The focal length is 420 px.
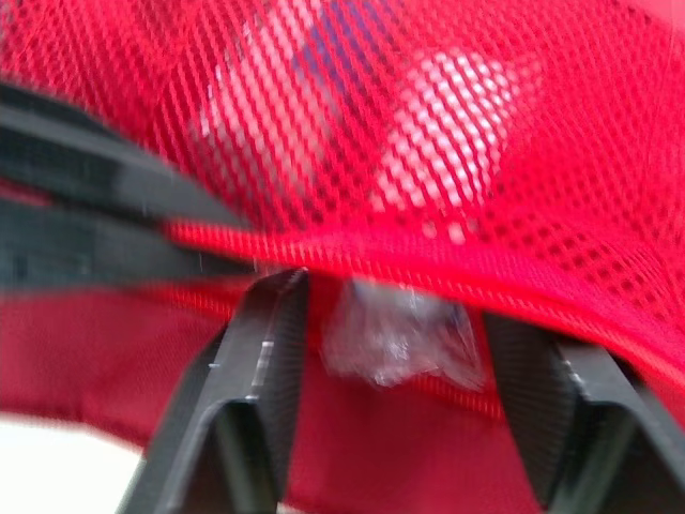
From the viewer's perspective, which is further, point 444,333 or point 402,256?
point 444,333

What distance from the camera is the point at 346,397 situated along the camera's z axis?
0.103 m

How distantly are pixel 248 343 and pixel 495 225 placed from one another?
6.0cm

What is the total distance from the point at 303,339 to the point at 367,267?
0.043 metres

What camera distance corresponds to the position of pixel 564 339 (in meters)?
0.065

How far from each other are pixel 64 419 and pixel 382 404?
79mm

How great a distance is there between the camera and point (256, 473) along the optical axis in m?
0.066

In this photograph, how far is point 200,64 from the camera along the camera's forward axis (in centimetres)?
10.7

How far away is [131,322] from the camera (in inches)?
4.28

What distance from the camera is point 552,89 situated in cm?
11.5

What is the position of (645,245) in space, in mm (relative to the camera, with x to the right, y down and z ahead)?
(76, -3, 103)

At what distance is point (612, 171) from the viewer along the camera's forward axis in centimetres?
10.9

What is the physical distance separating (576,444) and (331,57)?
9.7 centimetres

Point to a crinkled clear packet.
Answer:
(400, 338)

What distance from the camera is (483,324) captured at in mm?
96

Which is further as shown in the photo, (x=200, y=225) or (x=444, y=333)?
(x=444, y=333)

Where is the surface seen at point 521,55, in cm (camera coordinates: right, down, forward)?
(5.0, -5.6, 11.5)
